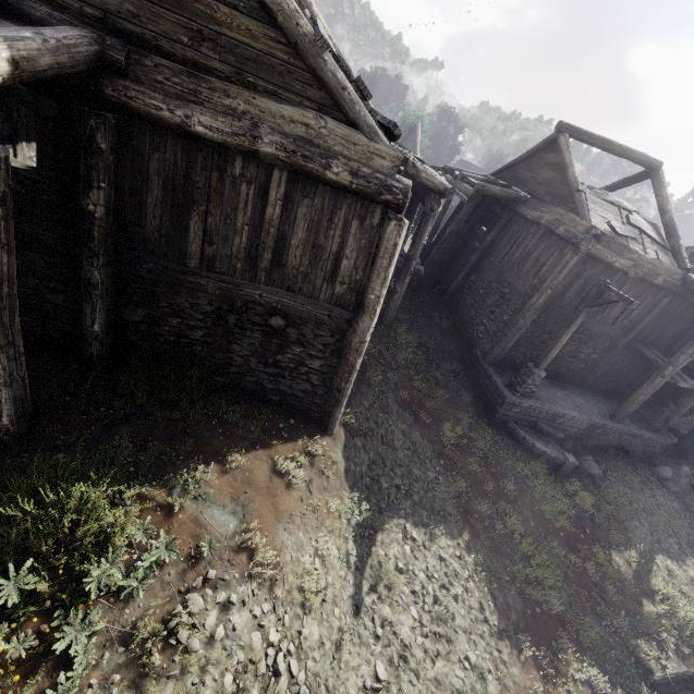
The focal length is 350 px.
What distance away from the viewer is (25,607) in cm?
382

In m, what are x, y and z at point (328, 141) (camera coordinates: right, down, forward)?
(-0.29, -3.19, 5.38)

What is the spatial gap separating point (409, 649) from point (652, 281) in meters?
14.8

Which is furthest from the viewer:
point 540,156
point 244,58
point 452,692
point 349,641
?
point 540,156

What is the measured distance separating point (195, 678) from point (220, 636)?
0.45 metres

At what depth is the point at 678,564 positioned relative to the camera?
1181 cm

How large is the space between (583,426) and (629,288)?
221 inches

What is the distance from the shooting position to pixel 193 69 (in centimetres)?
497

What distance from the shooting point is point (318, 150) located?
5402 mm

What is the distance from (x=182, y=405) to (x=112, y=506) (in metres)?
2.09

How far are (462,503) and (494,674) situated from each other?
12.0 feet

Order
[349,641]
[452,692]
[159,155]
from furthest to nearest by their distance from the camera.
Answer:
[452,692]
[349,641]
[159,155]

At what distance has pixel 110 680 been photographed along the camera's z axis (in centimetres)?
364

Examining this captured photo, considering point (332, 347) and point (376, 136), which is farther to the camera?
point (332, 347)

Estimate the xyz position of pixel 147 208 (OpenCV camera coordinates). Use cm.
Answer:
(-332, -230, 578)

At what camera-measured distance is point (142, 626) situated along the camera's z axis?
4.08 metres

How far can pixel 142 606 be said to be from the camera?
4221 mm

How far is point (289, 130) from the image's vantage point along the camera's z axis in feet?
17.3

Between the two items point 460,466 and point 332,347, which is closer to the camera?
point 332,347

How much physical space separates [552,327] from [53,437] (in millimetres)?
15630

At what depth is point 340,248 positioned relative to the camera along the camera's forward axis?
619 centimetres

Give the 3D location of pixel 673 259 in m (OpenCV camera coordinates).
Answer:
(12.59, -3.37, 13.45)

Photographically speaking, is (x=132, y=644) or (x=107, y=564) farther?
(x=107, y=564)
